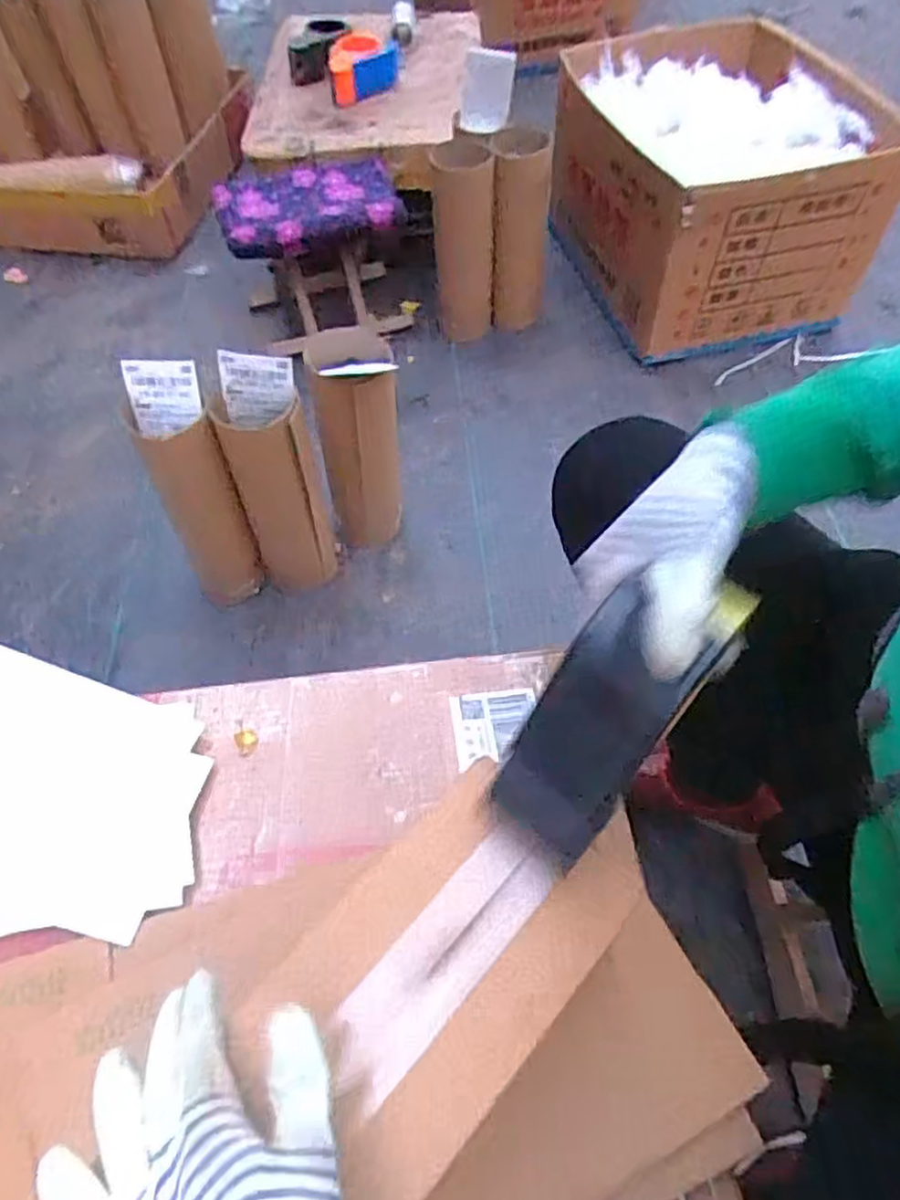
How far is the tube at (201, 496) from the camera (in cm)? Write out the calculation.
Edge pixels: (149, 360), (233, 603)
Actual size ≈ 30.4 cm
Apparent size = √((233 - 149)² + (603 - 360)²) = 257 px
Focal length ≈ 700 px
Depth = focal length · actual size / apparent size = 700 · 30.4 / 257 = 82.8 cm
